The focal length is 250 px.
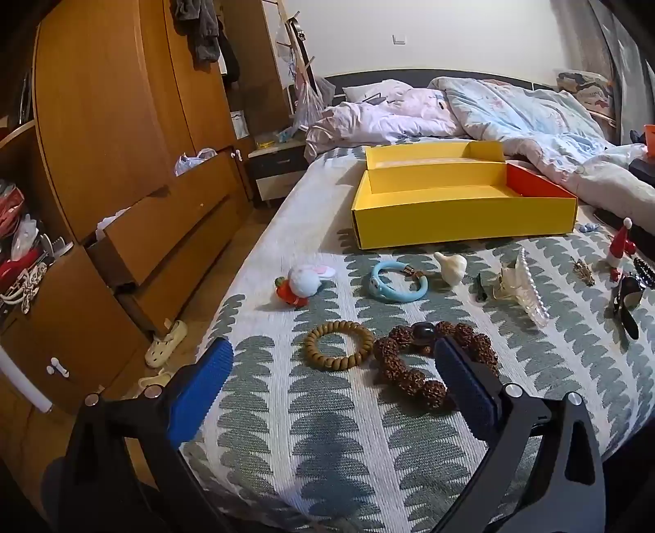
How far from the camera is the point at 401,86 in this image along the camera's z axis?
1197 millimetres

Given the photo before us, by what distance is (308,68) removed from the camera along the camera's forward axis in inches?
47.05

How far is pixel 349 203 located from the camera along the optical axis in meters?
0.46

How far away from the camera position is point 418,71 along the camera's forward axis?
1.33m

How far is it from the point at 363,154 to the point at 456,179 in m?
0.44

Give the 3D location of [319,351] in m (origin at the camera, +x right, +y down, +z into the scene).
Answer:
(-0.008, 0.068, 0.198)

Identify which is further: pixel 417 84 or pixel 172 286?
pixel 417 84

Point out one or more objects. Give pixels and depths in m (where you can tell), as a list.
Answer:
- rabbit charm (305, 281): 0.242 m
- blue ring (397, 282)
- bed (328, 431): 0.145 m
- tan bead bracelet (339, 345)
- empty yellow box (463, 205): 0.264 m

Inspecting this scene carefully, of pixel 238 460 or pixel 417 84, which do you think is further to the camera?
pixel 417 84

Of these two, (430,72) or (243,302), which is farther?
(430,72)

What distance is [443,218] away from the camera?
0.912 ft

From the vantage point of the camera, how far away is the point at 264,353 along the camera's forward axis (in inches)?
8.40

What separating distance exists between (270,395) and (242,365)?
4.6 centimetres

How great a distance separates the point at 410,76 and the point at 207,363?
2003 millimetres

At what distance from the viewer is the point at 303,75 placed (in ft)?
3.95

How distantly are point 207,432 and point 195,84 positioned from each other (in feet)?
5.25

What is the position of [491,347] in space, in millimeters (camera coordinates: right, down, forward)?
(141, 69, 178)

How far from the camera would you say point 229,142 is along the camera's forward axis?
141.4 centimetres
